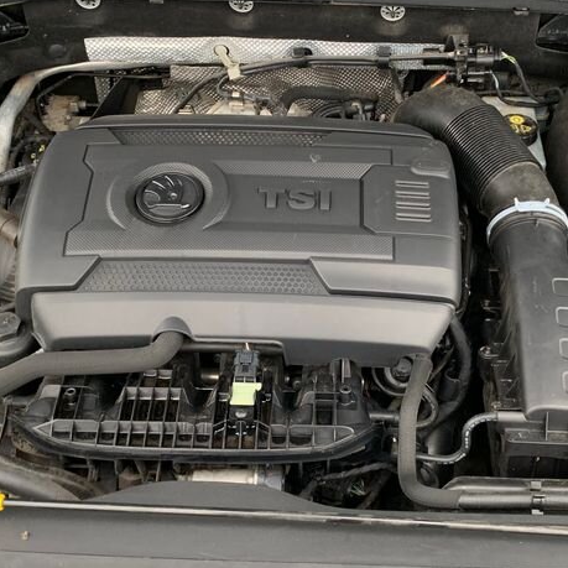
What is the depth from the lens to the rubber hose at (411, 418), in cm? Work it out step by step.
Opposite edges: (417, 354), (451, 509)
Real size across the view ≈ 16.1 cm
Size in the image = √((451 − 417)² + (509 − 354)²) = 159 px
Focal length ≈ 950 px
Distance from the camera = focal length × real size / size in the image = 950 × 16.1 / 159 = 96.2 cm
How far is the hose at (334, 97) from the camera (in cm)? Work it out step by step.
Opposite edges: (278, 98), (376, 95)
Real size across the view ≈ 13.1 cm
Size in the image = √((376 − 278)² + (98 − 95)²) = 98 px
Distance from the camera = focal length × real size / size in the image = 950 × 13.1 / 98 = 127.0 cm
